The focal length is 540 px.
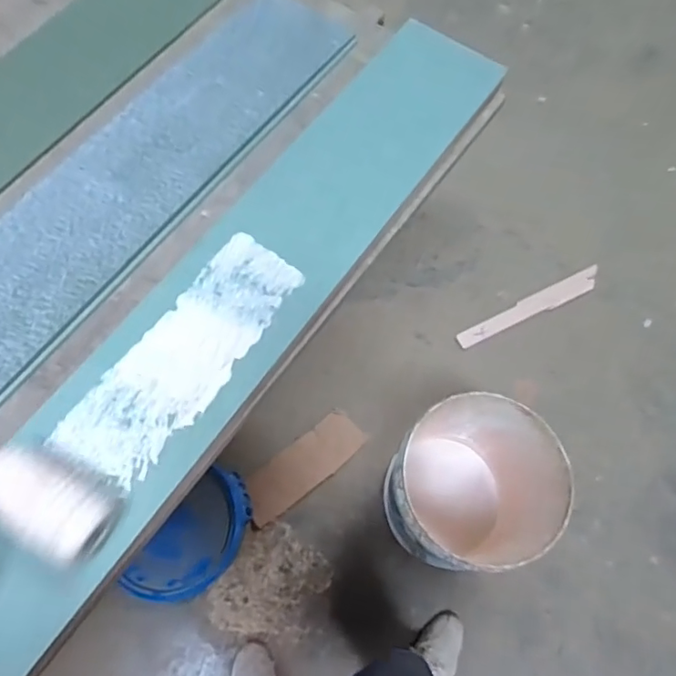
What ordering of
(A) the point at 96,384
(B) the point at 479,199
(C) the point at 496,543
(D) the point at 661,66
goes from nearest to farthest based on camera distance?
(A) the point at 96,384 → (C) the point at 496,543 → (B) the point at 479,199 → (D) the point at 661,66

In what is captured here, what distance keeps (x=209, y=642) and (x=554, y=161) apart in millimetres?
1606

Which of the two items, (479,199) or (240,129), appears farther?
(479,199)

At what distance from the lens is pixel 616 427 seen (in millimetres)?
1332

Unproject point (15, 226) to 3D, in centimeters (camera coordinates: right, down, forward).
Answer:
(-36.7, -12.7, 61.8)

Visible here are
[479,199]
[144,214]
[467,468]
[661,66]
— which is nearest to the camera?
[144,214]

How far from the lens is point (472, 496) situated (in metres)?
1.276

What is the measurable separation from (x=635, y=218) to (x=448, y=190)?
543 mm

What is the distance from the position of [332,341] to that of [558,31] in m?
1.373

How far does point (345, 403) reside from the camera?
1.324 meters

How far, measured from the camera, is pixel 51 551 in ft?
1.447

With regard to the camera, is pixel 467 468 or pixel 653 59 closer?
pixel 467 468

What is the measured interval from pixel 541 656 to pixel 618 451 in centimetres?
49.7

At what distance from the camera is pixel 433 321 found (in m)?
1.427

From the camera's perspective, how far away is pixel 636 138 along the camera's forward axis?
168.2 cm

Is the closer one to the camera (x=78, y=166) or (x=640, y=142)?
(x=78, y=166)

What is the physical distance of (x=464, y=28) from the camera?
1940 millimetres

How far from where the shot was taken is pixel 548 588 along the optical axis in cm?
120.2

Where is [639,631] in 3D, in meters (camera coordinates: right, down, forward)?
(0.662, 0.646, 1.190)

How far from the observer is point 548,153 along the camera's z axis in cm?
168.8

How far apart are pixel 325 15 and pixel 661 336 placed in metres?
1.158

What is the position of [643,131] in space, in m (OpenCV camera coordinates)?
(0.955, -0.645, 1.692)

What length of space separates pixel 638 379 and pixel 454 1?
58.91 inches
